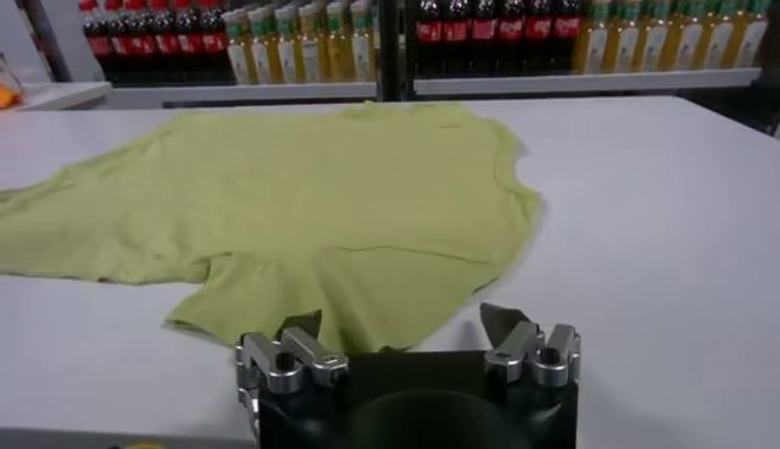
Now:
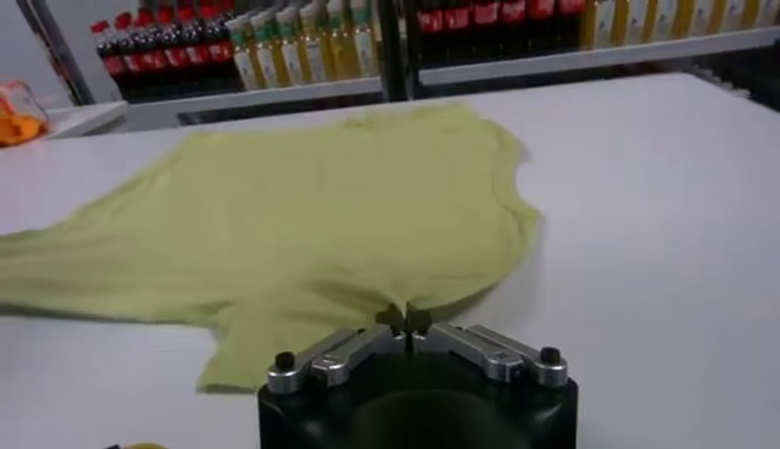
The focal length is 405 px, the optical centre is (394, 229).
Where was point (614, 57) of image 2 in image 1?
[603, 84]
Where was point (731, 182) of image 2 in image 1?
[729, 193]
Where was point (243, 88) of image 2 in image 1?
[234, 82]
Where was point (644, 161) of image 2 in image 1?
[643, 169]
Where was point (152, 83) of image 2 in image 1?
[139, 69]
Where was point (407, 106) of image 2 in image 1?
[406, 104]
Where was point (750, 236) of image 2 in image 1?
[752, 242]
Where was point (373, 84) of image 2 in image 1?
[368, 89]
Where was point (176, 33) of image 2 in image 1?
[169, 20]
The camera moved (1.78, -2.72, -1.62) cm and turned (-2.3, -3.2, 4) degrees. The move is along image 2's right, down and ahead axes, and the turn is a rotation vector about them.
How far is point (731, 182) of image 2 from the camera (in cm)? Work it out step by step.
Match in image 1: (729, 193)
Lens distortion: small
With the camera's turn undone = (729, 193) rotated by (2.3, 3.2, -4) degrees = (767, 149)
Shift in x = 767 − 731 = 36 px
Pixels from centre = 767 − 394 = 373 px
Depth = (focal length × move right − pixels from centre × move ahead) ÷ shift = (405 × 1.78 − 373 × (-1.62)) ÷ 36 = (720.9 − (-604.26)) ÷ 36 = 1325.16 ÷ 36 = 36.8 cm
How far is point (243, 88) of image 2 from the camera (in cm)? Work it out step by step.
Match in image 1: (234, 82)
Lens distortion: small
With the camera's turn undone = (234, 82) rotated by (2.3, 3.2, -4) degrees = (247, 77)
Shift in y = 77 − 88 = -11 px
Pixels from centre = 77 − 229 = -152 px
Depth = (focal length × move down − pixels from centre × move ahead) ÷ shift = (405 × (-2.72) − (-152) × (-1.62)) ÷ (-11) = (-1101.6 − 246.24) ÷ (-11) = -1347.84 ÷ (-11) = 122.5 cm
